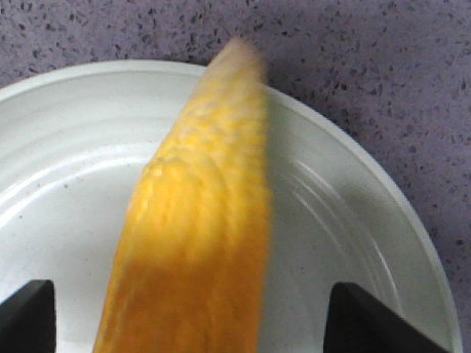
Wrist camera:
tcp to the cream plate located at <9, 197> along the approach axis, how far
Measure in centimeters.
5.8

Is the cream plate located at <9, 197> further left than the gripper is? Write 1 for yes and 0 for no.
1

